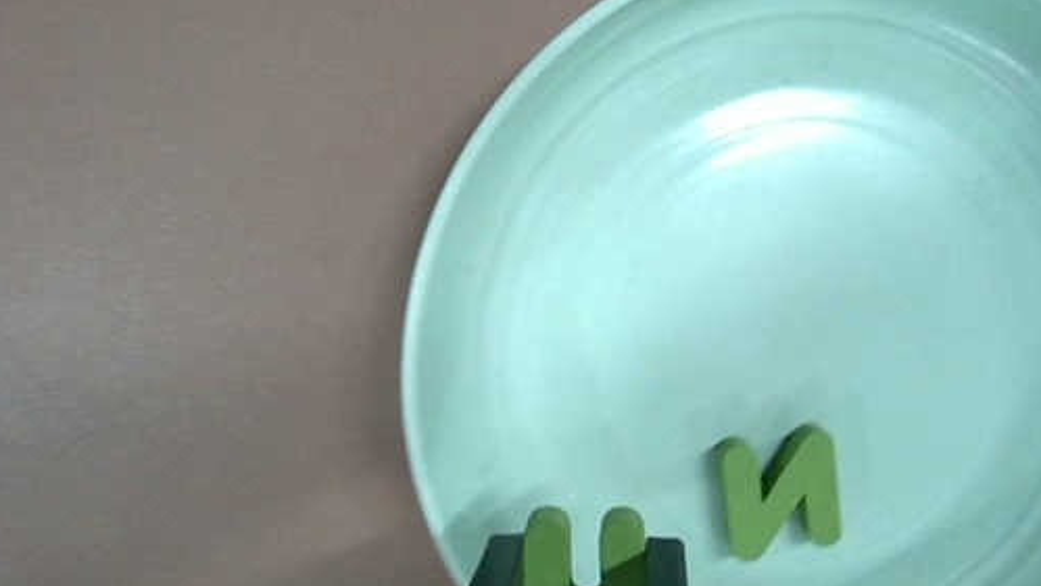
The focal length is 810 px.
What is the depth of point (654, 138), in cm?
19.3
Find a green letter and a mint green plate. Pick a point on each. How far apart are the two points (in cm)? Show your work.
Green letter: pixel (802, 476), depth ≈ 20.6 cm
Mint green plate: pixel (839, 180), depth ≈ 20.1 cm
Difference in the image plane ≈ 7.5 cm
Depth difference = 20.6 − 20.1 = 0.5 cm
Total distance = √(difference in the image plane² + depth difference²) = √(7.5² + 0.5²) = 7.5 cm
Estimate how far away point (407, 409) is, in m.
0.177
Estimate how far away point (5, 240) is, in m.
0.182
